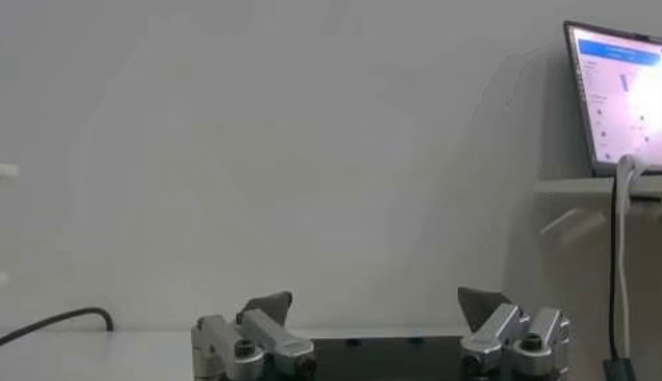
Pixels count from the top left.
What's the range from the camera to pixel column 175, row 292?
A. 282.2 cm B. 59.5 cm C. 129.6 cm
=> B
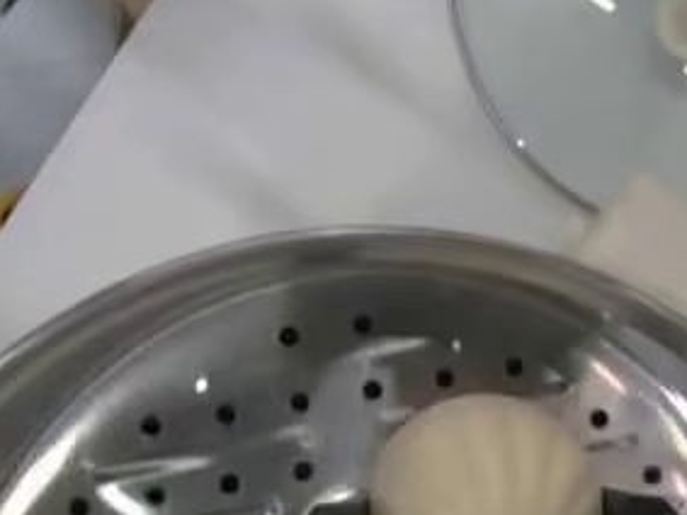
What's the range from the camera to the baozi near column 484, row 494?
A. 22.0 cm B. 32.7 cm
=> A
